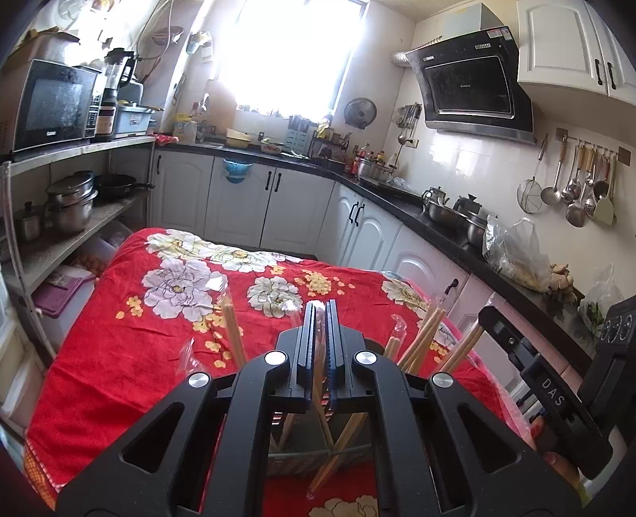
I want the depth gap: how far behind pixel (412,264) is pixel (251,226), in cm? 78.7cm.
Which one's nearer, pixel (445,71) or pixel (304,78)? Pixel (445,71).
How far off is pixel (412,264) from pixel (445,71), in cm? 120.7cm.
